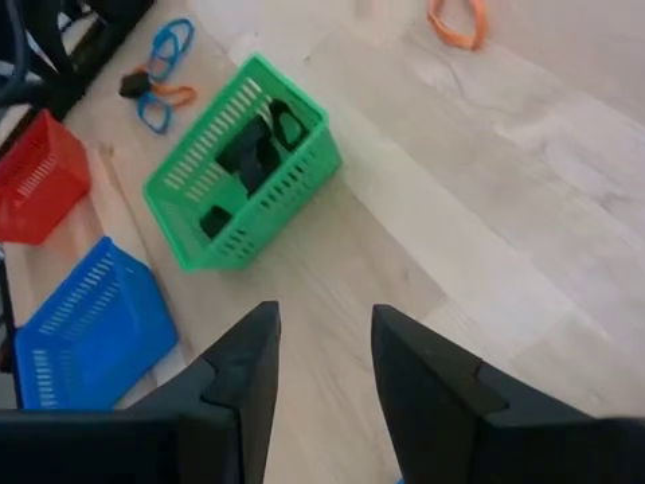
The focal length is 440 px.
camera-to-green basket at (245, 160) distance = 34.3 centimeters
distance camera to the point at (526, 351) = 24.6 centimeters
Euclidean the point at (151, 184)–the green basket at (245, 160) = 9.0 centimeters
